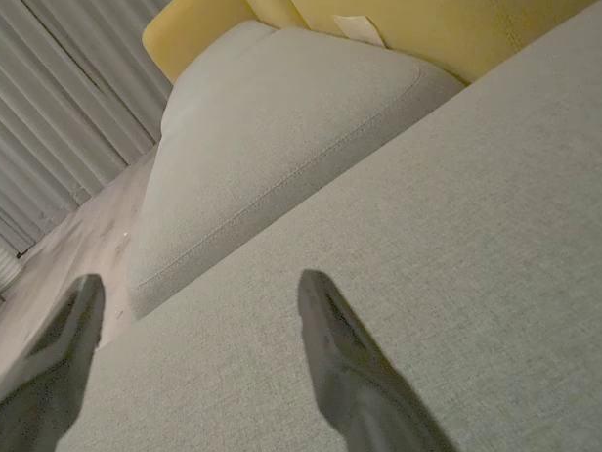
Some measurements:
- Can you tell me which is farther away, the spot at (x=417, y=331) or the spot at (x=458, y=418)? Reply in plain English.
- Ranking the spot at (x=417, y=331) and the spot at (x=458, y=418) by depth, the farther comes out as the spot at (x=417, y=331).
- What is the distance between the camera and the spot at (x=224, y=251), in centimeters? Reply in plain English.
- As far as I can tell, the spot at (x=224, y=251) is 66.7 cm from the camera.
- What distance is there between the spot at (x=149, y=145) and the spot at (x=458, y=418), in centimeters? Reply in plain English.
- Taking depth into account, the spot at (x=149, y=145) and the spot at (x=458, y=418) are 380.6 cm apart.
